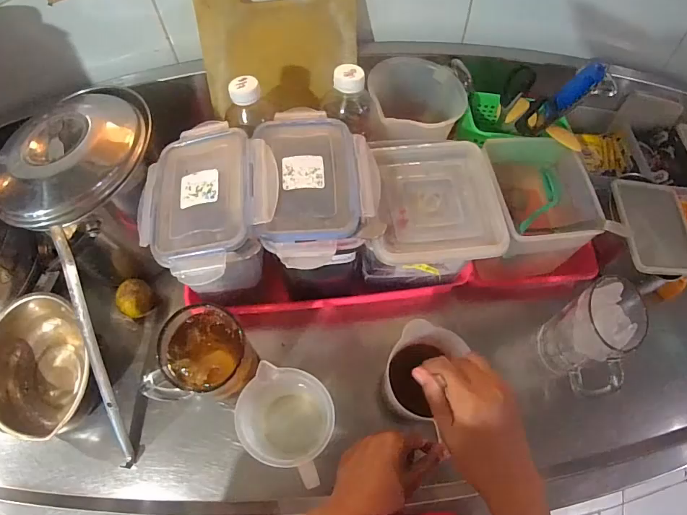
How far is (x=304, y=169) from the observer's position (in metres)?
0.431

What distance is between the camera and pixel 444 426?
34.8 cm

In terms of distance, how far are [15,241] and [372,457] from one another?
0.504m

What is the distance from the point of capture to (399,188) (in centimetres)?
47.4

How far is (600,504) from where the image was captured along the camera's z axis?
46.77 inches

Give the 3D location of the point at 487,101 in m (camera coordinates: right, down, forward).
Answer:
(0.197, -0.214, 0.559)

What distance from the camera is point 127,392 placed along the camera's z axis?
0.519 metres

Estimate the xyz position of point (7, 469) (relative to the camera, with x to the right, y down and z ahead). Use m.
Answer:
(-0.481, 0.291, 0.449)

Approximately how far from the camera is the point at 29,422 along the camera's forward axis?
461mm

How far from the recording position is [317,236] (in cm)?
40.5

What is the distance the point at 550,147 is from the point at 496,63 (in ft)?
0.438

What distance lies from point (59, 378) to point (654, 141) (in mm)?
1035

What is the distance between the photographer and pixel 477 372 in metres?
0.354

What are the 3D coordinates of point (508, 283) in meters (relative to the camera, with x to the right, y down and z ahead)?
(0.211, 0.028, 0.540)

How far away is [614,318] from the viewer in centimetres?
42.7
